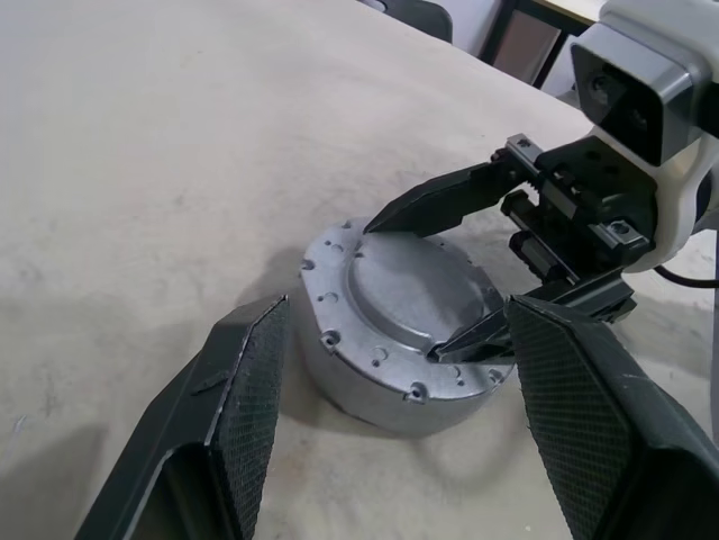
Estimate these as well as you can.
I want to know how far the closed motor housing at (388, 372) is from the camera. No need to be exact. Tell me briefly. Looks like 147 millimetres.
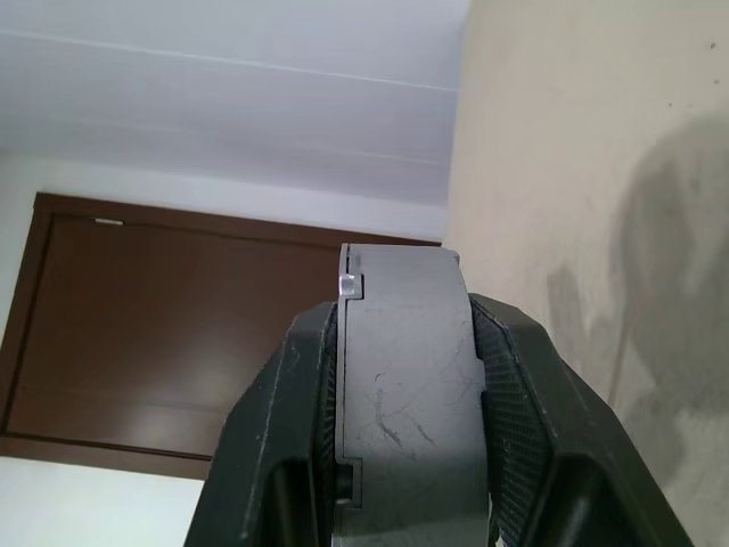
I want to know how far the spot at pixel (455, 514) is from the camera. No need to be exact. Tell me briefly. Looks like 71 millimetres.
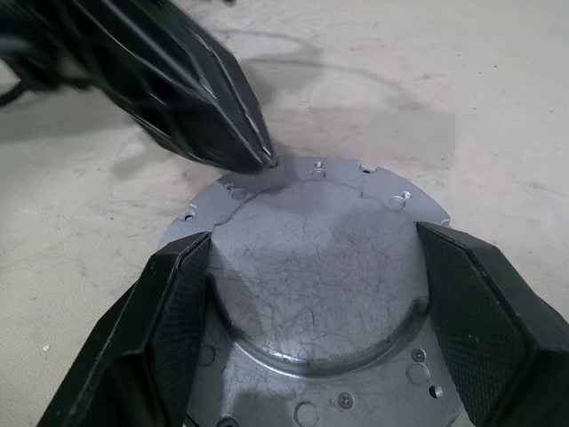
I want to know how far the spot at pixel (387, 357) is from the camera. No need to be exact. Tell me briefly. Looks like 84 millimetres.
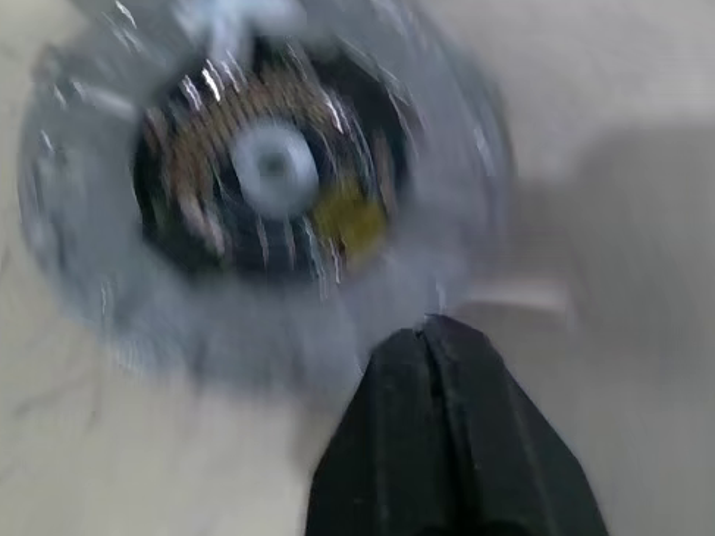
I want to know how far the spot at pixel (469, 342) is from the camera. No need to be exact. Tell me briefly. Looks like 83 millimetres.
